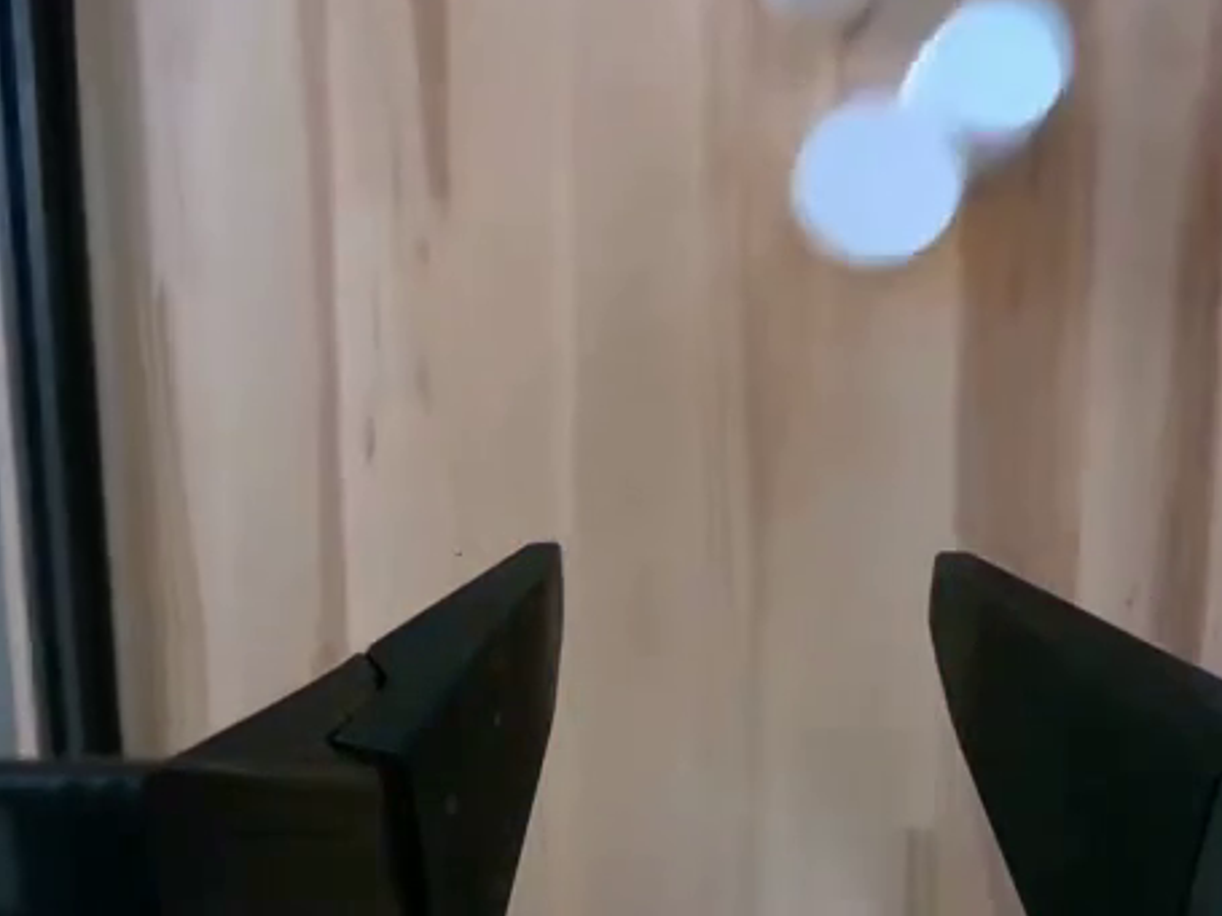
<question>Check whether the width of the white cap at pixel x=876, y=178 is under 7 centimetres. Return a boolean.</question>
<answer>true</answer>
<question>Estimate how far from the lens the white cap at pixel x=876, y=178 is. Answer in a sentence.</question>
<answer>Seen from the camera, the white cap at pixel x=876, y=178 lies at a depth of 23.3 centimetres.</answer>
